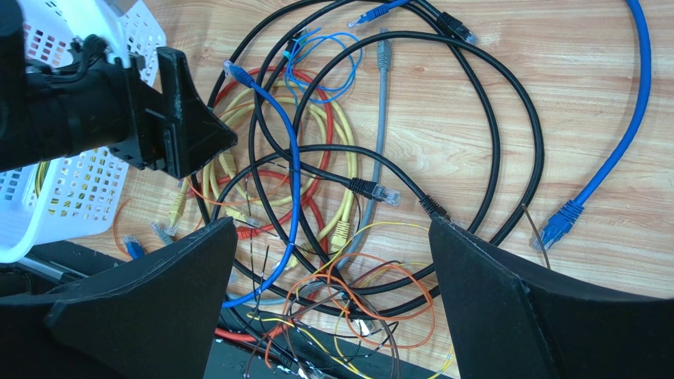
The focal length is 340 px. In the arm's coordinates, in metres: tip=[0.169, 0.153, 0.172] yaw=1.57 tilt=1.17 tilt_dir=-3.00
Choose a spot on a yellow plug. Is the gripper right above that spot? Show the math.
Yellow plug: pixel (340, 237)
Going straight down, the gripper lands at: (394, 252)
Error right in the picture ≈ -0.046 m
Error up in the picture ≈ 0.015 m
Picture right, in the arm's axes = (cos(yaw), sin(yaw)) = (cos(1.57), sin(1.57)) = (0.001, 1.000)
Picture up, in the arm's axes = (-sin(yaw), cos(yaw)) = (-1.000, 0.001)
Move = error right * picture right + error up * picture up = -0.046 * (0.001, 1.000) + 0.015 * (-1.000, 0.001) = (-0.015, -0.046) m
Target = tip + move = (0.169, 0.153) + (-0.015, -0.046) = (0.154, 0.107) m
Length of the move = sqrt((-0.015)^2 + (-0.046)^2) = 0.048 m
Lined up (within 0.02 m)? 0.048 >= 0.02, so no
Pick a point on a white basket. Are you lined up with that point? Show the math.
White basket: pixel (71, 212)
Going straight down, the gripper lands at: (394, 252)
Error right in the picture ≈ -0.322 m
Error up in the picture ≈ 0.047 m
Picture right, in the arm's axes = (cos(yaw), sin(yaw)) = (cos(1.57), sin(1.57)) = (0.001, 1.000)
Picture up, in the arm's axes = (-sin(yaw), cos(yaw)) = (-1.000, 0.001)
Move = error right * picture right + error up * picture up = -0.322 * (0.001, 1.000) + 0.047 * (-1.000, 0.001) = (-0.047, -0.322) m
Target = tip + move = (0.169, 0.153) + (-0.047, -0.322) = (0.122, -0.169) m
Length of the move = sqrt((-0.047)^2 + (-0.322)^2) = 0.325 m
Lined up (within 0.02 m)? 0.325 >= 0.02, so no
